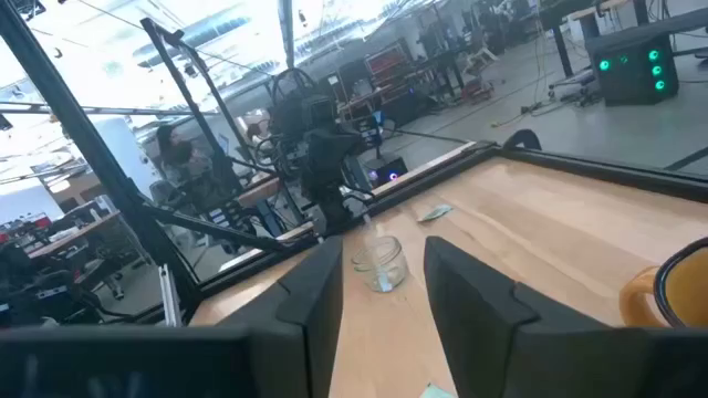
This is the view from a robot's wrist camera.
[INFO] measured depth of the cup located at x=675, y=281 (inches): 7.5
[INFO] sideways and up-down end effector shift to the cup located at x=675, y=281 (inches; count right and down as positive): +6.4, +2.1
